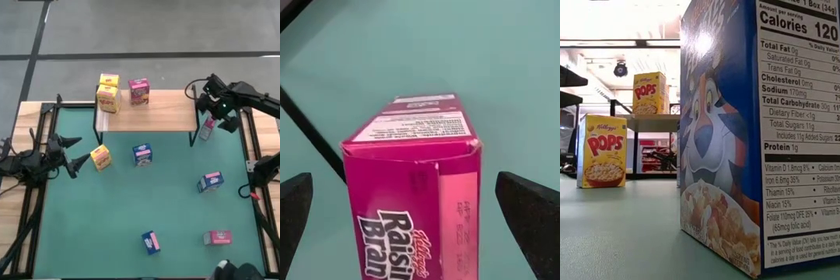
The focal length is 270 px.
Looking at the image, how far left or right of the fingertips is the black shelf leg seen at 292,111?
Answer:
I'd say 3.9 inches to the left.
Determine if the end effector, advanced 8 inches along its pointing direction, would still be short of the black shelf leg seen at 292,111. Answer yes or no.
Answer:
no
